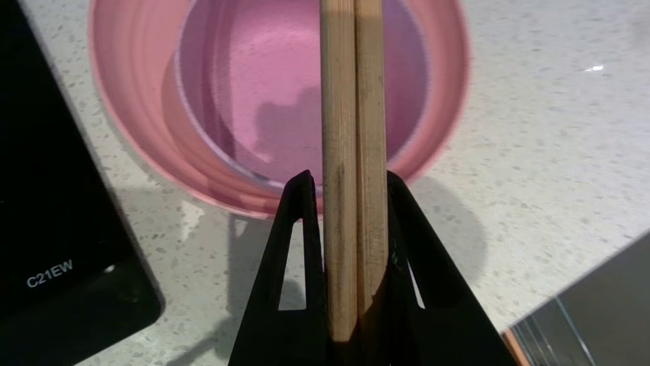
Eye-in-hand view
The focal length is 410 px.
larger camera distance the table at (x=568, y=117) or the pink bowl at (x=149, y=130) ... the table
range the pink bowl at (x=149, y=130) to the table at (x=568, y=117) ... 25.3 cm
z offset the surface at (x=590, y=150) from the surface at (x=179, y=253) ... 5.9 cm
